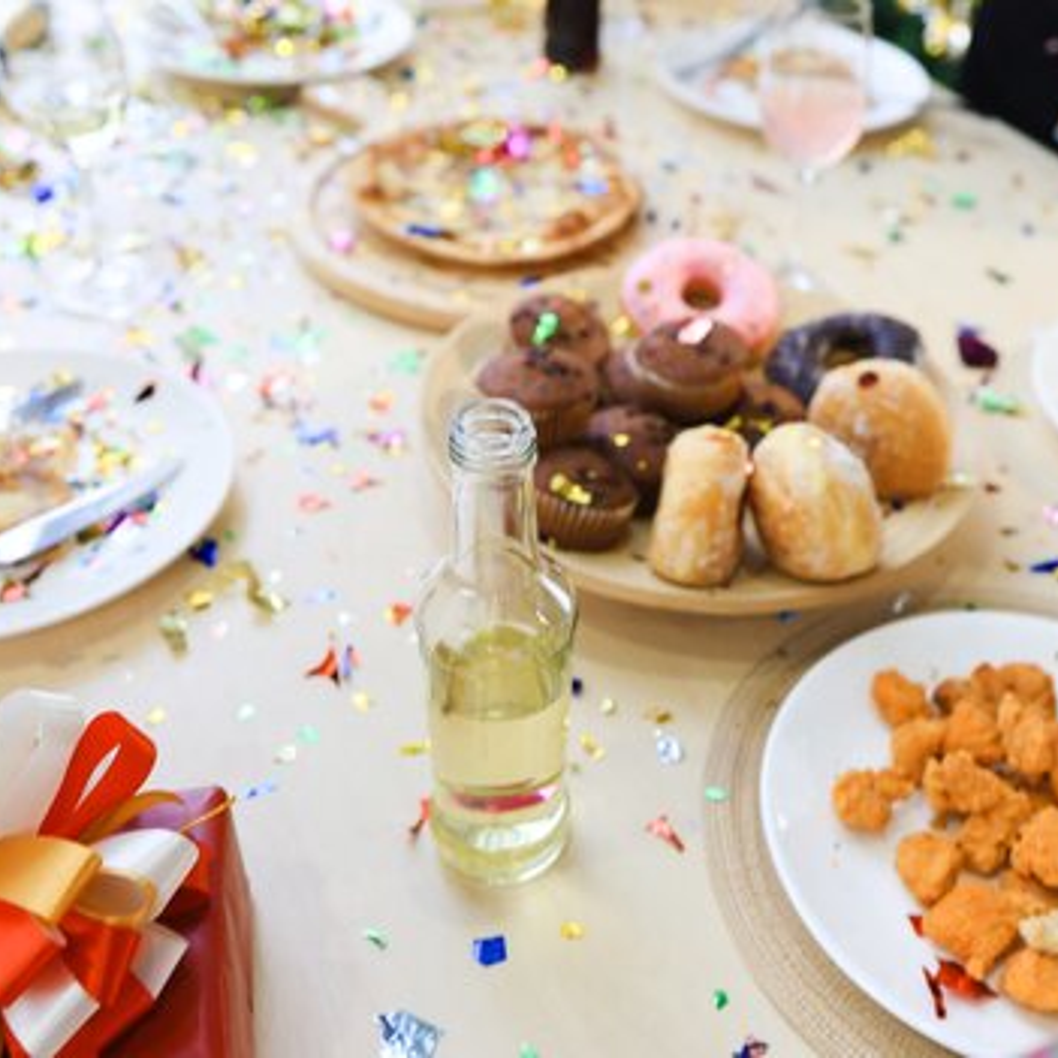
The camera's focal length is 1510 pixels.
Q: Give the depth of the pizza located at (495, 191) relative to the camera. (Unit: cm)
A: approx. 111.9 centimetres
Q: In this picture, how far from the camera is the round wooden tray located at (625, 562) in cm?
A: approx. 77.8 centimetres
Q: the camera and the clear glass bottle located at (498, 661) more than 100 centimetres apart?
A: no
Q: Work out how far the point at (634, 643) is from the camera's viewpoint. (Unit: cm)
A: approx. 79.0 centimetres
